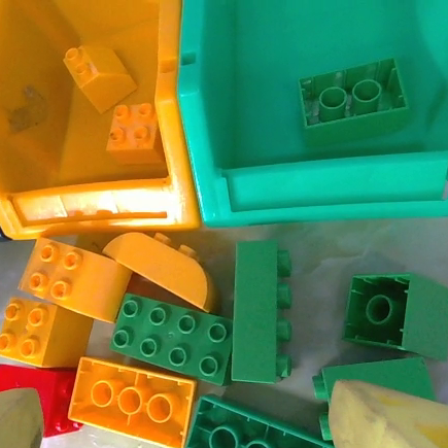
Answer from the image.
- Which direction on screen, down or up, brings the orange-yellow bin at (32, 136) to the long green brick at (263, 296)?
- Down.
- Would the gripper, opening to 4 centimetres, be too small for the long green brick at (263, 296)? Reply YES or NO.
- NO.
- Would a person carrying the long green brick at (263, 296) over to the orange-yellow bin at (32, 136) have to move it toward the right or the left side of the photo?
- Left.
